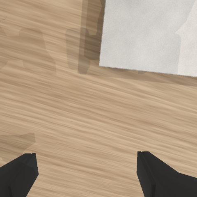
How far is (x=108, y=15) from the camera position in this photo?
0.15m

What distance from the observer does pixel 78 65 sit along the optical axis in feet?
0.64

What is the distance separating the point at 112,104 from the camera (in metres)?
0.21

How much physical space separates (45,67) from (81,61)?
0.166ft

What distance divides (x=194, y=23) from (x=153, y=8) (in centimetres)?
4.8

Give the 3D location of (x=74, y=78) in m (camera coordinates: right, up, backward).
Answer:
(-0.035, 0.029, -0.198)

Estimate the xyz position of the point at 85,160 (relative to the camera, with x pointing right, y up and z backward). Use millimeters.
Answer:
(-22, -105, -232)

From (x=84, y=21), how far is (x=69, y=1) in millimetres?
29

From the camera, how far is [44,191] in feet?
0.82

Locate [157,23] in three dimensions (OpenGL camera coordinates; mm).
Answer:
(65, 83, -152)

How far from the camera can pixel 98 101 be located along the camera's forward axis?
206 mm

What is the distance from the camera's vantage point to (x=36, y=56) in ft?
0.63

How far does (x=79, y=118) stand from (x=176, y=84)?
150 mm

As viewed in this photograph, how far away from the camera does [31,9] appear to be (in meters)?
0.18

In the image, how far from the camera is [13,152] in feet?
0.76

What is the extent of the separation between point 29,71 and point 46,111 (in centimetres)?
6.4

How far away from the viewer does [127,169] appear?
0.23 metres
